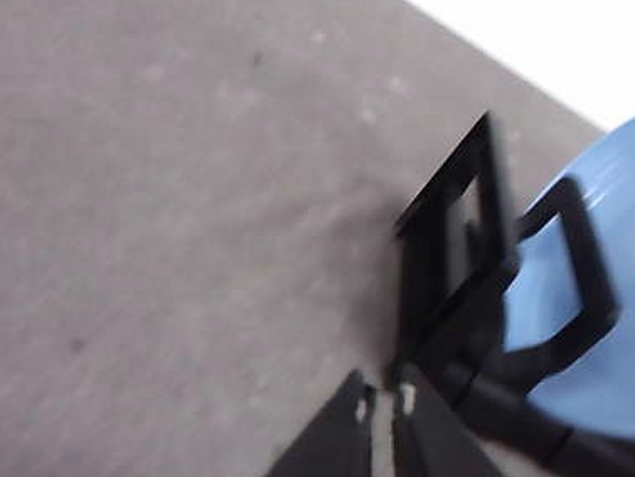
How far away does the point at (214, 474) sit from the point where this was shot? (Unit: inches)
9.6 in
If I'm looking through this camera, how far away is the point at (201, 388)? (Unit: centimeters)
26.4 cm
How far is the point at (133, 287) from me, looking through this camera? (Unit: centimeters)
28.1 cm
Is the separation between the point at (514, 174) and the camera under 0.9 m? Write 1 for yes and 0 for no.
1
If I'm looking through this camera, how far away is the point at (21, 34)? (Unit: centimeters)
35.4 cm
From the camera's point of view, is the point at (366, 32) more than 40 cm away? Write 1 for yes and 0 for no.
1
